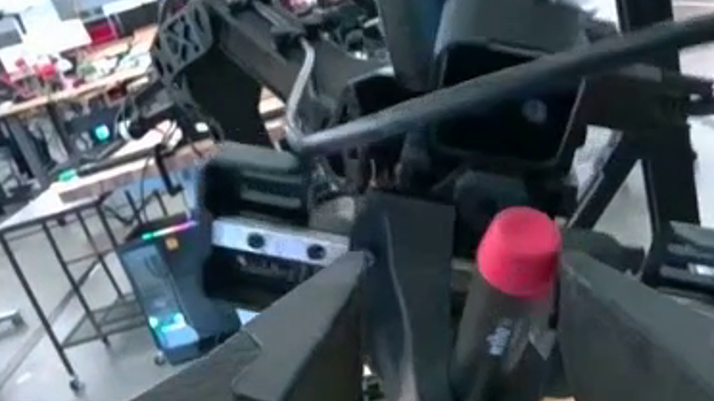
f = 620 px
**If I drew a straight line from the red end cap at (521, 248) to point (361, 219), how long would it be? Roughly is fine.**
78 mm

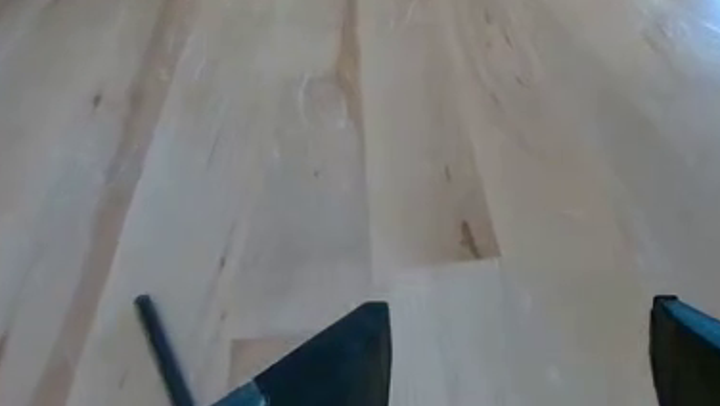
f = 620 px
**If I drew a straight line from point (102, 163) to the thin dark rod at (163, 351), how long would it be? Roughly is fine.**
104 mm

